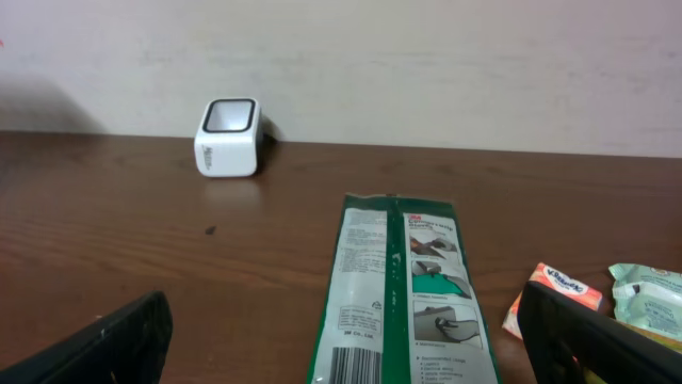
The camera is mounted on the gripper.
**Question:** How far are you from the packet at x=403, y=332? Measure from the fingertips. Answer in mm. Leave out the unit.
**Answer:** 196

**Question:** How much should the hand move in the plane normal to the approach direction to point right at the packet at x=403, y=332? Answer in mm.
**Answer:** 50 to the right, 141 down

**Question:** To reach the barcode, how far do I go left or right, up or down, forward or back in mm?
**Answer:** 13 to the right, 142 down, 101 forward

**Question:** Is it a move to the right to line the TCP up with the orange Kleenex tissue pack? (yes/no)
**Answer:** Yes.

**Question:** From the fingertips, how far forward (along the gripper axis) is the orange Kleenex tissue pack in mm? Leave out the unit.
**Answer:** 160

